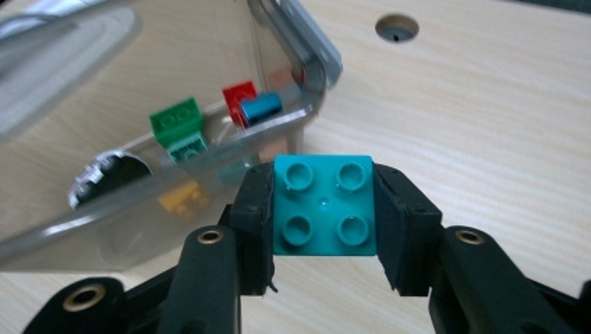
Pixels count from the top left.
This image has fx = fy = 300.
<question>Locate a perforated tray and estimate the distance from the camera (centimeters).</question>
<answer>I don't see any perforated tray in this image.</answer>
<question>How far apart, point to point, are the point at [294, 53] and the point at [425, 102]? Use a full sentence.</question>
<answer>Measured in 3D, the distance from the point at [294, 53] to the point at [425, 102] is 18.4 cm.</answer>
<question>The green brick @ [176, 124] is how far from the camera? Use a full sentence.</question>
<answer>Relative to the camera, the green brick @ [176, 124] sits at a depth of 29.0 cm.</answer>
